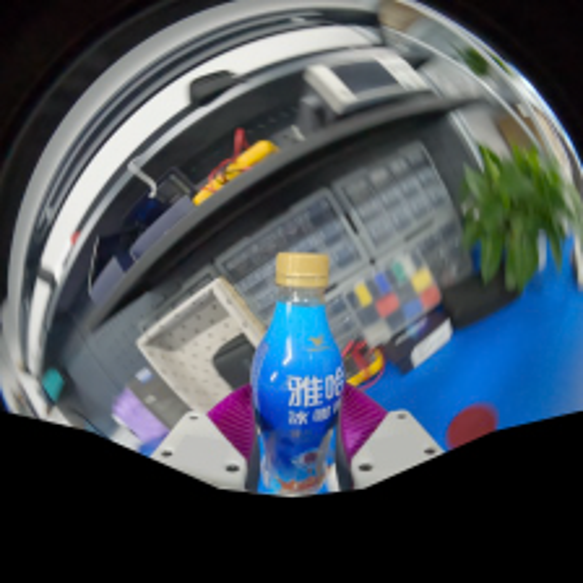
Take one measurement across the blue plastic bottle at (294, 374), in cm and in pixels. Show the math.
True size ≈ 4.3 cm
Edge pixels: (253, 374), (342, 374)
Size in pixels = 342 − 253 = 89 px
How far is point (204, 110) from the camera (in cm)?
31.9
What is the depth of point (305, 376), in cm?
9.6
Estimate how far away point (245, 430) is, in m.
0.08
